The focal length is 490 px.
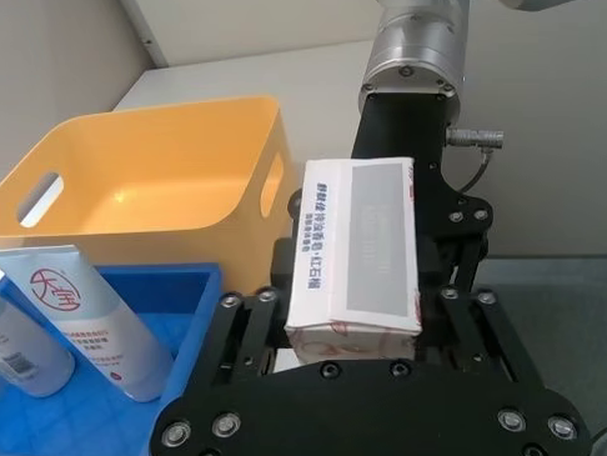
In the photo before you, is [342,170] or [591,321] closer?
[342,170]

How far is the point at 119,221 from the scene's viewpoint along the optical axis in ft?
2.071

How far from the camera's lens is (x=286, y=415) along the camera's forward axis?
111 millimetres

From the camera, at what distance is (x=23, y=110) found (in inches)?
28.98

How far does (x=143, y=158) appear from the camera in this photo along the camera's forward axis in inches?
23.39

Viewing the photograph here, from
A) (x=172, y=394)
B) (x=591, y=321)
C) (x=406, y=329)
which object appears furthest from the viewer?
(x=591, y=321)

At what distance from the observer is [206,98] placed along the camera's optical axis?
0.845 m

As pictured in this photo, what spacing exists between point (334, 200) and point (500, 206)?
1.019 m

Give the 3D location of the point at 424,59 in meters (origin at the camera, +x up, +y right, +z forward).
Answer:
(0.087, 0.063, 0.247)

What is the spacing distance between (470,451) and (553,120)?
3.099 ft

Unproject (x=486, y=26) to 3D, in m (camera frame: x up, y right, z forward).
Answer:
(0.338, 0.307, 0.788)

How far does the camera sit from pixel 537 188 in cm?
102.2

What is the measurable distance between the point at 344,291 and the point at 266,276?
36.3 centimetres

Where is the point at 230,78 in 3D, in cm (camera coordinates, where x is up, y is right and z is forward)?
(26.7, -12.9, 87.1)

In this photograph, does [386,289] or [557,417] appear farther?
[386,289]

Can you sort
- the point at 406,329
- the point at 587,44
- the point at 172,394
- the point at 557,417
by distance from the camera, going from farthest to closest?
the point at 587,44 → the point at 172,394 → the point at 406,329 → the point at 557,417

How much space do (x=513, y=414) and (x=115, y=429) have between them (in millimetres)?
416

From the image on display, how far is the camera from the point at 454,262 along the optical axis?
0.631 ft

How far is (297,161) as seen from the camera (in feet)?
2.161

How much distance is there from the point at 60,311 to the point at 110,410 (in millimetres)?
128

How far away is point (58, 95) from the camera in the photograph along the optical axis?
0.789 metres

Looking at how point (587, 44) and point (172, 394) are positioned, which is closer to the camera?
point (172, 394)

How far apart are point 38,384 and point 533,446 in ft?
1.558
